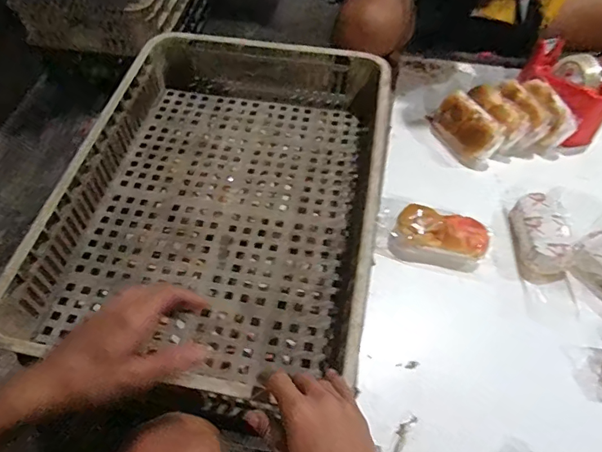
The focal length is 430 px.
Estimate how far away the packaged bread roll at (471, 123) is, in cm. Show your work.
Opposite edges: (439, 104), (494, 153)
True size ≈ 13.7 cm
Size in the image = √((494 - 439)² + (153 - 104)²) = 74 px
Distance from the camera = focal length · true size / size in the image = 430 · 13.7 / 74 = 79.6 cm
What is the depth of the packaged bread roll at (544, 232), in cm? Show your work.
Opposite edges: (540, 192), (540, 283)
True size ≈ 14.2 cm
Size in the image = 283 - 192 = 91 px
Distance from the camera = focal length · true size / size in the image = 430 · 14.2 / 91 = 67.1 cm
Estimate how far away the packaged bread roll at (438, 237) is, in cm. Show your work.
Opposite edges: (392, 227), (486, 252)
True size ≈ 15.3 cm
Size in the image = √((486 - 392)² + (252 - 227)²) = 97 px
Distance from the camera = focal length · true size / size in the image = 430 · 15.3 / 97 = 67.8 cm
